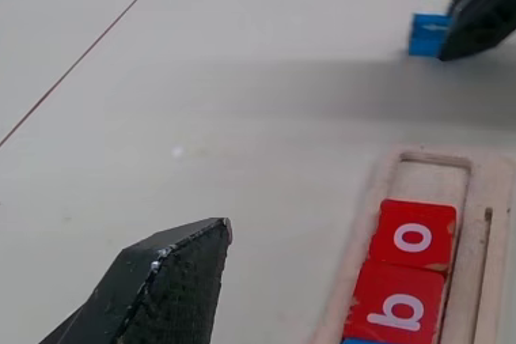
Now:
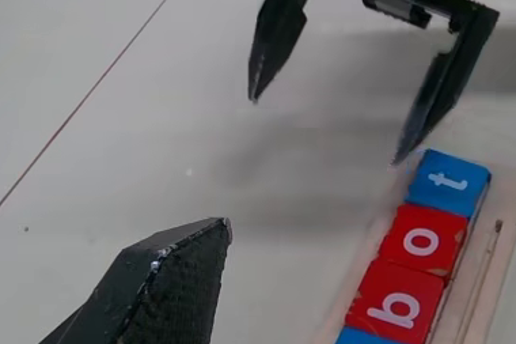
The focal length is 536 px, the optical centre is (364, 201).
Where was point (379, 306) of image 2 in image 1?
[379, 311]
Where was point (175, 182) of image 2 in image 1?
[158, 170]
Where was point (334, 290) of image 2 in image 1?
[327, 295]
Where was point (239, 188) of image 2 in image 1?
[227, 179]
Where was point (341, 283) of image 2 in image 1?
[335, 287]
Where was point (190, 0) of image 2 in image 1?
out of view
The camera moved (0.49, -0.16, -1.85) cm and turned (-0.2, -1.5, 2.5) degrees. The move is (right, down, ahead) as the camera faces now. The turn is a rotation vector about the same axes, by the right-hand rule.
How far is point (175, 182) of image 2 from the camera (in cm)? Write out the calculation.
Same point in image 1: (158, 170)
Lens distortion: small
Corrected for the turn = (158, 170) rotated by (0.2, 1.5, -2.5) degrees = (173, 177)
Parallax in y = 177 - 182 = -5 px, too small to triangulate
Depth by eye ≈ 25.7 cm
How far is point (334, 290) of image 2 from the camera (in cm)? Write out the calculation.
Same point in image 1: (327, 295)
Lens distortion: small
Corrected for the turn = (327, 295) rotated by (0.2, 1.5, -2.5) degrees = (345, 294)
Parallax in x = 345 - 334 = 11 px
Pixels from centre = 345 - 364 = -19 px
Depth = (focal length · move right - pixels from centre · move ahead) / parallax = (536 · 0.49 - (-19) · (-1.85)) / 11 = (262.64 - 35.15) / 11 = 227.49 / 11 = 20.7 cm
